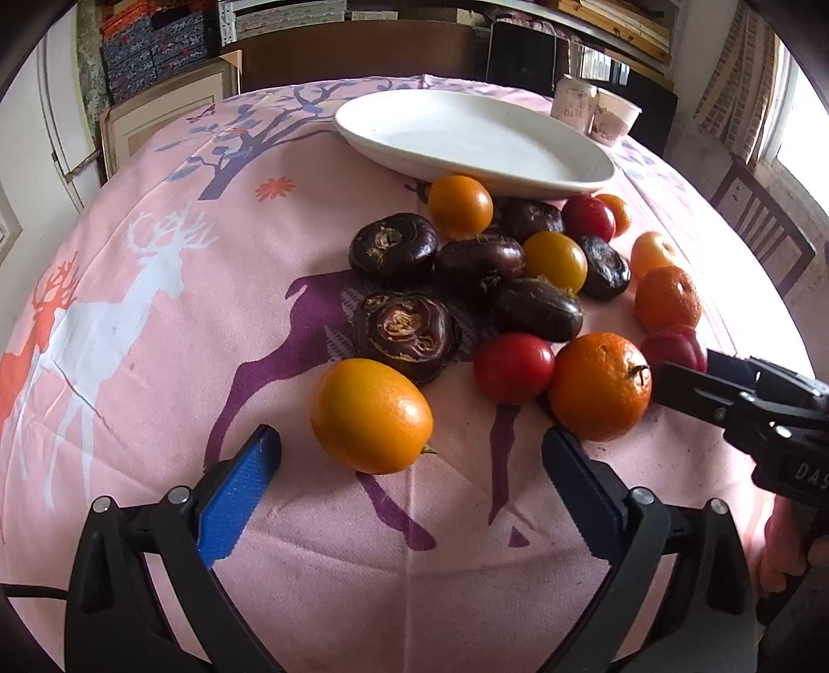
If the only one of the small orange fruit located at [369, 414] and the dark chestnut-like fruit located at [395, 248] left unmoved is the one nearest the lens, is the dark chestnut-like fruit located at [395, 248] left unmoved?
no
A time-of-flight sensor at the camera times light round trips. Which gives the longer round trip: the small orange fruit located at [369, 414] or the dark chestnut-like fruit located at [395, 248]?
the dark chestnut-like fruit
